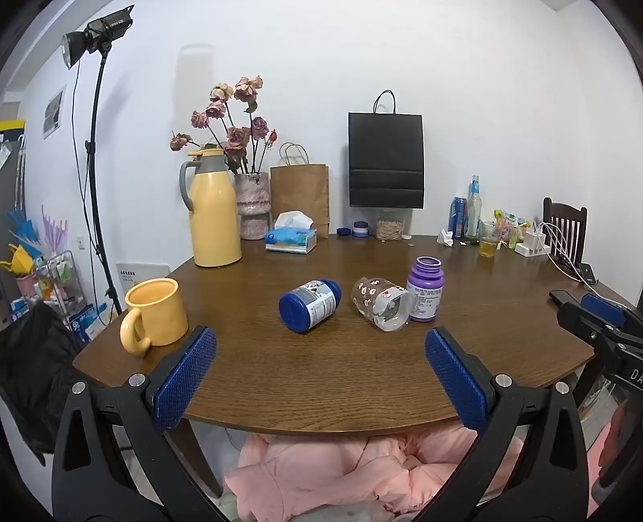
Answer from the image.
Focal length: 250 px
Measure the straight-line distance from the desk at <321, 385> to the purple bottle at <423, 289>. (Unit: cm) Answer: 21.6 centimeters
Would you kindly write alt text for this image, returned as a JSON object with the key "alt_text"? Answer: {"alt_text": "A brown wooden table against a white wall, holding a yellow mug, a yellow jug, a vase of flowers, paper bags and several jars, with black gripper arms with blue pads in the foreground."}
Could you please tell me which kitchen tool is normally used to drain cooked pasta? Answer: A colander.
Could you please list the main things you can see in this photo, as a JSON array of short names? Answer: ["wooden table", "yellow mug", "yellow jug", "vase of flowers", "brown paper bag", "black paper bag", "tissue pack", "blue-capped jar", "clear jar", "purple jar", "black lamp on a stand", "dark chair", "pink fabric", "gripper jaws with blue pads"]
Which is closer to the camera if you compare the purple bottle at <423, 289> and the desk at <321, 385>? Answer: The desk
Distance of point <344, 175> from the lens in cm? Answer: 89.0 centimeters
Give me the range from the camera to point <273, 50>. (Unit: cm) Answer: 71.8 centimeters
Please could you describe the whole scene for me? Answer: A brown wooden table stands in a white-walled room, with a yellow mug, some jars, a jug, a vase of flowers and paper bags on it. Black gripper arms with ridged blue pads reach in from the bottom corners. A black lamp on a stand is on the left, and pink fabric lies beneath the table.
